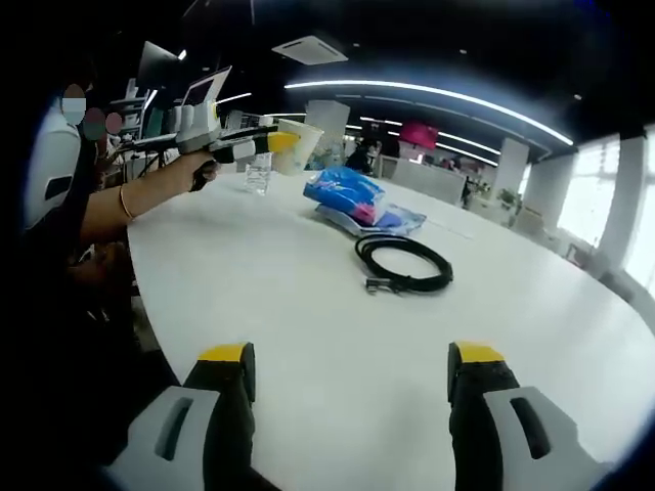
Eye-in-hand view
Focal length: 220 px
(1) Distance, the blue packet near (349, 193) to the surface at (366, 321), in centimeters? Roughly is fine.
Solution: 24cm.
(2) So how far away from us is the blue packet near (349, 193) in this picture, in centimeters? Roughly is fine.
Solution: 37cm.
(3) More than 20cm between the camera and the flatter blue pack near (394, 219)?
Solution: Yes.
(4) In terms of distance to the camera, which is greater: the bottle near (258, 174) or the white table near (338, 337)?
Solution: The bottle.
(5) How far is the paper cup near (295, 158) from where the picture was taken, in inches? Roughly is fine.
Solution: 13in.
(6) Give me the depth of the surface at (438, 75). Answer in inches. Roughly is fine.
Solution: 103in.
